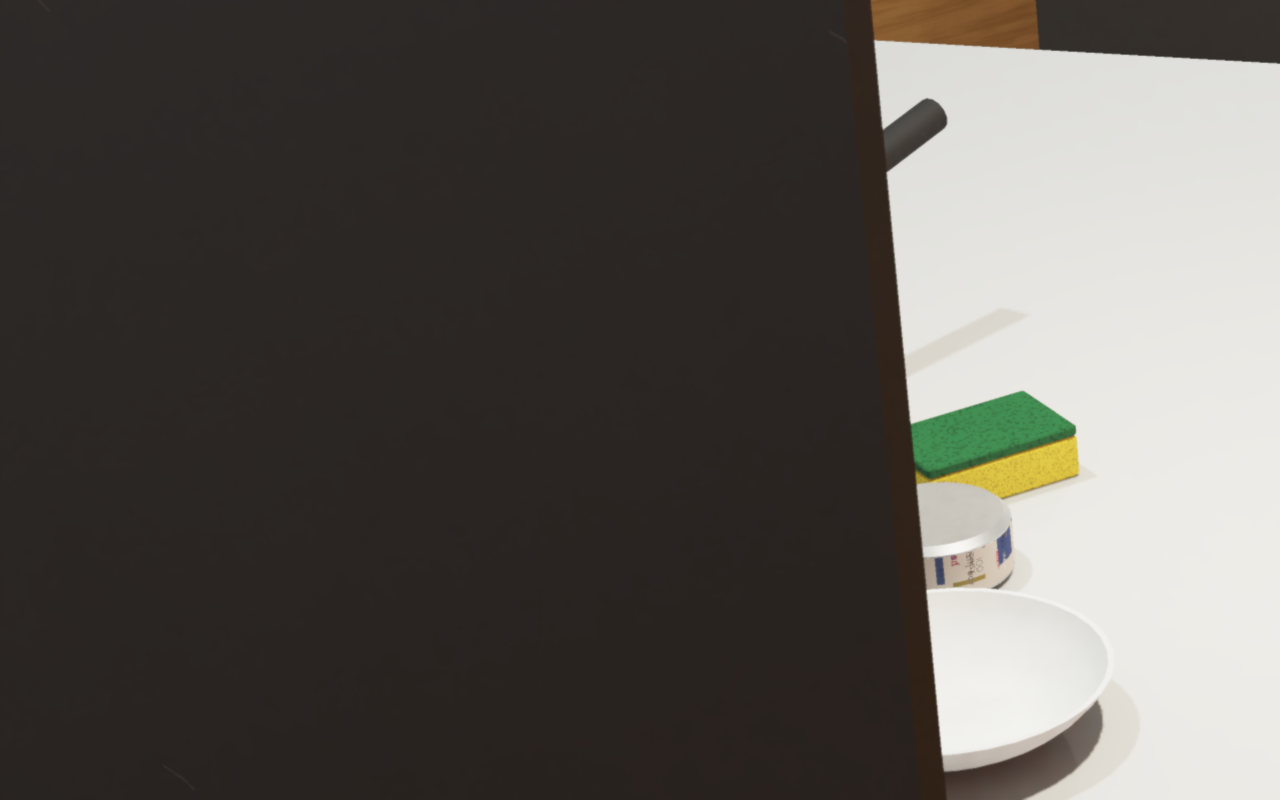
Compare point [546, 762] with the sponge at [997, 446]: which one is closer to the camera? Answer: It's point [546, 762].
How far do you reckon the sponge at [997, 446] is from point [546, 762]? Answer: I'd say 2.6 ft.
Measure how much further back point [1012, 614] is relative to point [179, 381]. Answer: 1.9 ft.
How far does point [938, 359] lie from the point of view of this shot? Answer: The depth is 7.7 ft.
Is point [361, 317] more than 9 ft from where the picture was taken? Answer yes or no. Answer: no
